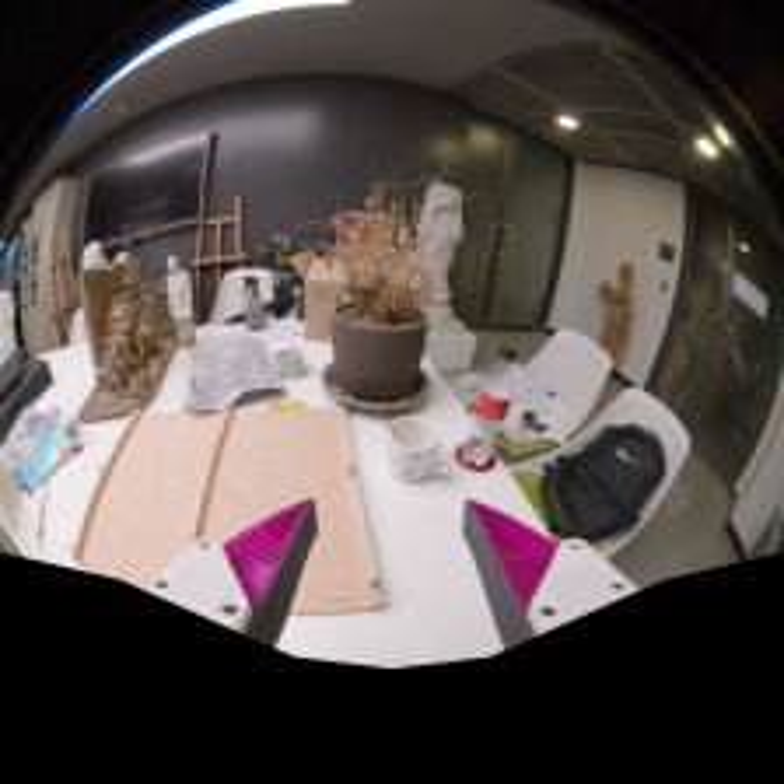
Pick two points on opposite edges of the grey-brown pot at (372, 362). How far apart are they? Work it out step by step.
True span ≈ 18.7 cm
Opposite edges: (333, 350), (416, 361)
Span in the image = √((416 − 333)² + (361 − 350)²) = 84 px
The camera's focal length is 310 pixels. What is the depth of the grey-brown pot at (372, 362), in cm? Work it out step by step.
Depth = focal length × true span / span in the image = 310 × 18.7 / 84 = 69.0 cm
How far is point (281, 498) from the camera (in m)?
0.464
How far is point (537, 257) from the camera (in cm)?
324.8
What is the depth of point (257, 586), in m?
0.075
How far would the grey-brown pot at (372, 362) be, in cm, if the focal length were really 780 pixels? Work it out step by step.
Depth = focal length × true span / span in the image = 780 × 18.7 / 84 = 173.6 cm
